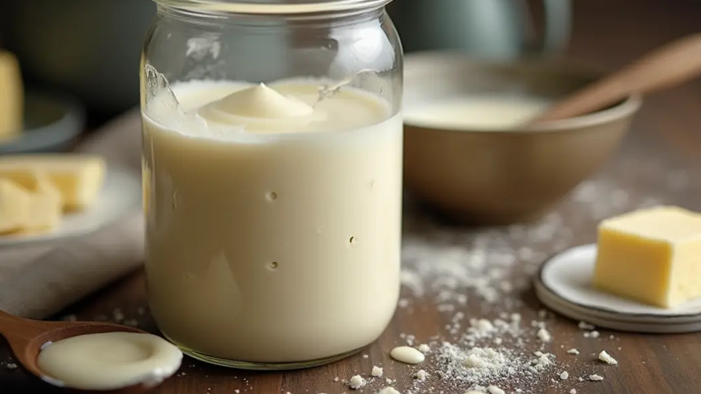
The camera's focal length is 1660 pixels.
Q: How far do you reckon the butter cube at (57, 170) is from the beige mixing bowl at (504, 154)?
A: 0.187 m
Q: Which has the larger distance to the camera, the glass mason jar or the beige mixing bowl at (504, 154)?
A: the beige mixing bowl
